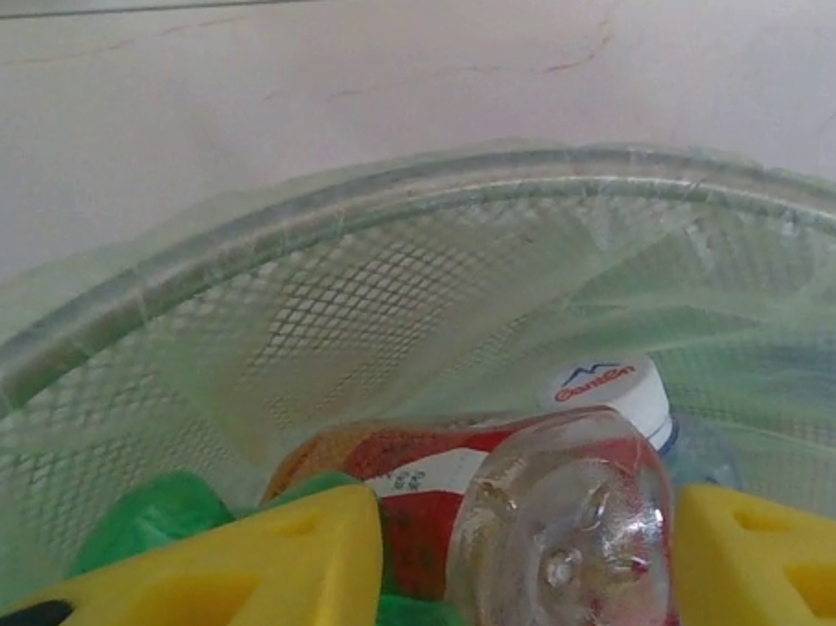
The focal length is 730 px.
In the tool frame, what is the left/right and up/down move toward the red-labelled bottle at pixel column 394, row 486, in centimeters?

Move the gripper 2.3cm to the left and 2.0cm down.

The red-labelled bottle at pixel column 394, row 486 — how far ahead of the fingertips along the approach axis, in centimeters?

I'd say 2.8cm.

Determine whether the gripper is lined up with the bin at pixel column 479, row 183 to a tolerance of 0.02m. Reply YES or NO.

NO.

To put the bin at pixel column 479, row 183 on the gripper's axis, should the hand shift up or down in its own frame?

For pointing at the bin at pixel column 479, row 183, the required vertical shift in gripper coordinates is up.

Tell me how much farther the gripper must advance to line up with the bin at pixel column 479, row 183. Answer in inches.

About 1.5in, forward only.

